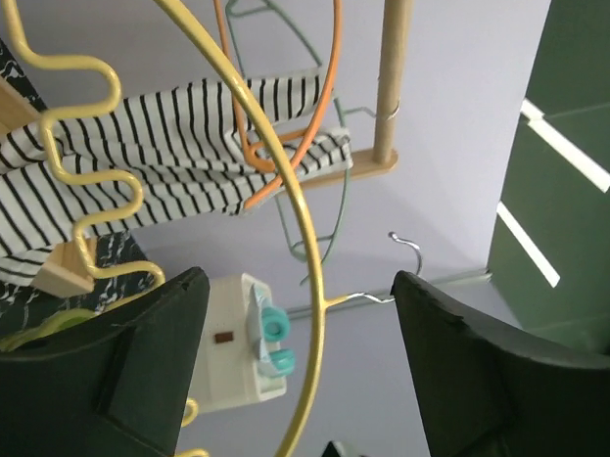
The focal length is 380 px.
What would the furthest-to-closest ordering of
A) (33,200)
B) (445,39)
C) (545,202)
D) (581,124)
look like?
(545,202), (581,124), (445,39), (33,200)

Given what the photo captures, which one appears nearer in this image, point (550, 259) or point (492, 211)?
point (492, 211)

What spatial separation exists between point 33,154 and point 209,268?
632 mm

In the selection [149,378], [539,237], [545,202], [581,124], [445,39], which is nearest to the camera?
[149,378]

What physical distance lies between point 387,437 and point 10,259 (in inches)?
33.77

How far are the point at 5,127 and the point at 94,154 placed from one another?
9.62 inches

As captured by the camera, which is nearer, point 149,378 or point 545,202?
point 149,378

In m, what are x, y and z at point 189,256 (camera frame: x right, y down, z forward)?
(-0.300, 0.074, 0.994)

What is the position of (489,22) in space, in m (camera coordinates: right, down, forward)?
(0.341, -0.383, 0.699)

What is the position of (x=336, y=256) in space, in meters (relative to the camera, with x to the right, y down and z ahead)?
(0.088, 0.080, 1.073)

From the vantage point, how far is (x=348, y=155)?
1.681ft

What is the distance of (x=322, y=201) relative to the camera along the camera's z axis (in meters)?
0.930

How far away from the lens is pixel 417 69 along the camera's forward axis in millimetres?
741

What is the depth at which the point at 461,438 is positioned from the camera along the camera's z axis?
0.090 metres

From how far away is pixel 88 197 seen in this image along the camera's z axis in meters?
0.453

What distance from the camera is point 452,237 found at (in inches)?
42.86

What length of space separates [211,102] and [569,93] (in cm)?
188.8

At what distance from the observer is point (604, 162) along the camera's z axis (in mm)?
2023

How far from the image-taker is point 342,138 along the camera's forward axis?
50.6 cm

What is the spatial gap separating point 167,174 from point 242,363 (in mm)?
454

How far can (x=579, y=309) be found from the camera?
268.4 cm

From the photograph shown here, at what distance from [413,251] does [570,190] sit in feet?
5.281

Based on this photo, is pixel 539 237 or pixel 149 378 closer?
pixel 149 378
